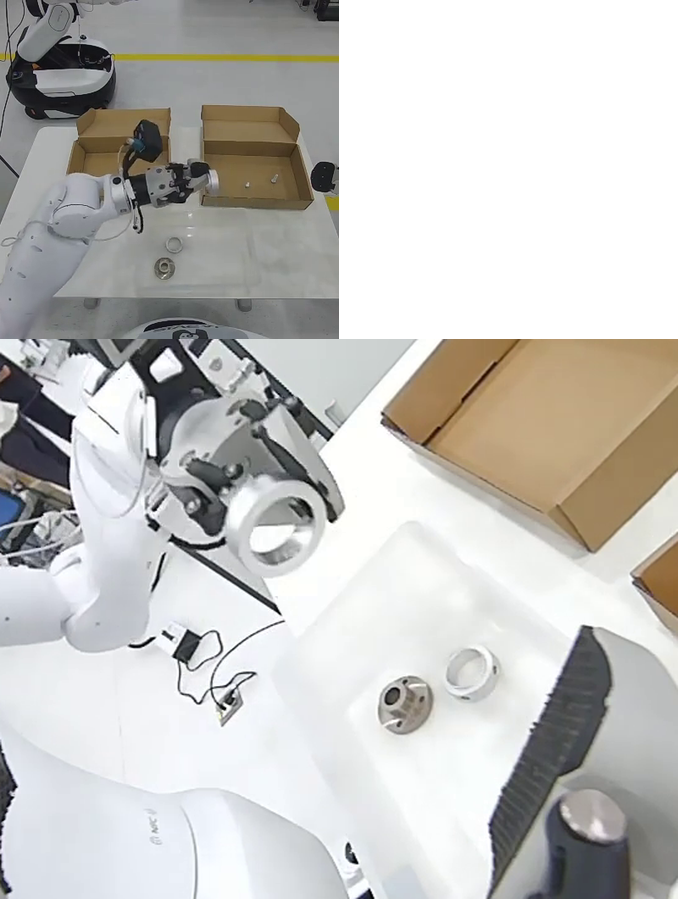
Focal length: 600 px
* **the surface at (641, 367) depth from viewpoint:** 23 inches
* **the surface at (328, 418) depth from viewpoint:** 43 inches
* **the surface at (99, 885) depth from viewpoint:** 16 inches
